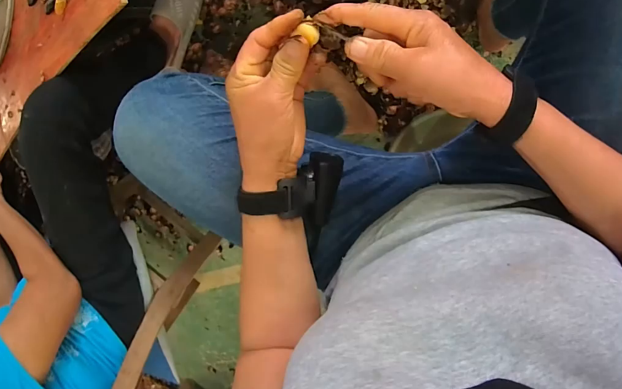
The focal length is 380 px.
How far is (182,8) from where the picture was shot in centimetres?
71.1

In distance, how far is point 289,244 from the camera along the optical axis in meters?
0.347

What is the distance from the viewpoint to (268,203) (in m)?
0.327

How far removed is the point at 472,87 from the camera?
233mm

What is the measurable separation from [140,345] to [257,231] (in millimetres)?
456

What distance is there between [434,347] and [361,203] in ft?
0.754

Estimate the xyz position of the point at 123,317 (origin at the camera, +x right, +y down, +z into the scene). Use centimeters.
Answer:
(-35.6, 22.6, 61.5)

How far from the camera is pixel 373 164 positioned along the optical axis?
0.418 meters

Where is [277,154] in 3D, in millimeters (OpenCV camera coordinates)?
(-28, -32, 307)

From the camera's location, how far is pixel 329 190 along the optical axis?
1.216 ft

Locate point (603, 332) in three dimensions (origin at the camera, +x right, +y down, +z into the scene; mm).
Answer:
(144, 75, 140)

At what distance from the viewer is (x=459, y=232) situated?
0.283 m

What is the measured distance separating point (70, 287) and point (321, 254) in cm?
42.3

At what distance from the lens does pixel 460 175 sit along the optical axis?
1.206 feet

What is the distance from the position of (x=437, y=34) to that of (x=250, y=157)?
0.572 feet

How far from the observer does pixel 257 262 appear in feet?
1.129
